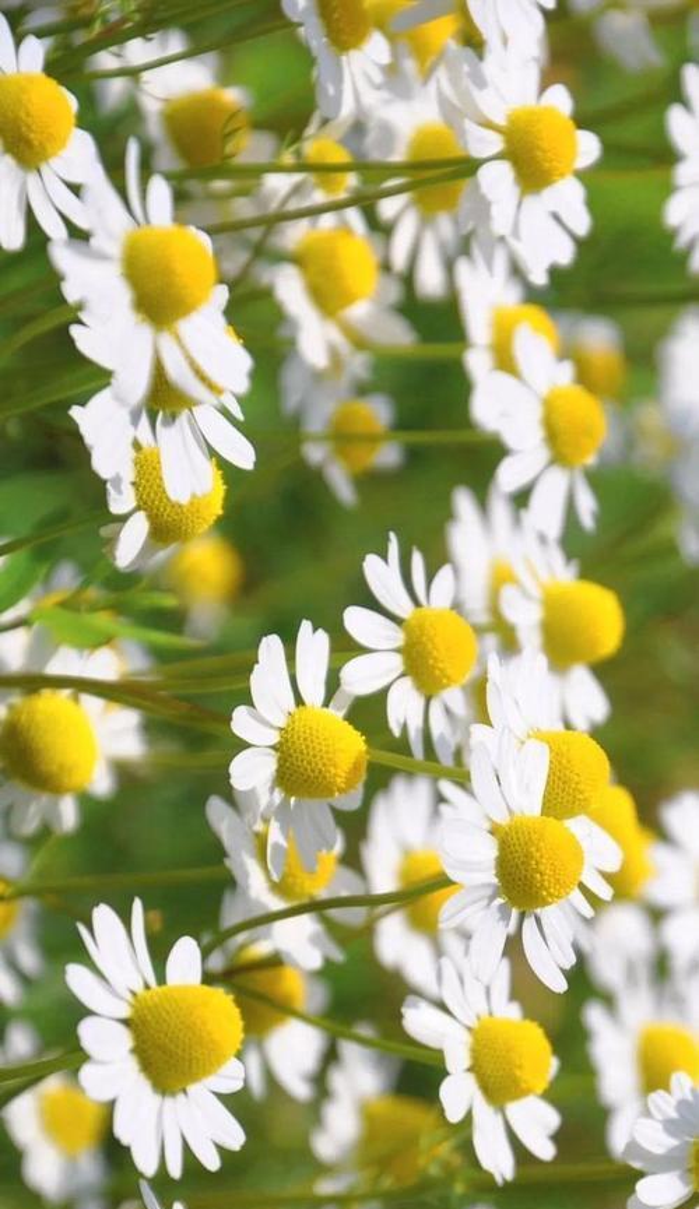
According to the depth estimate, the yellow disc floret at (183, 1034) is 18cm from the camera.
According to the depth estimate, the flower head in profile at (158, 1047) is 18cm from the camera.
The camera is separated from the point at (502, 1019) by 20cm.
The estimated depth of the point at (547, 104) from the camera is 21cm.
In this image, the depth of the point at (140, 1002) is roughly 18cm.
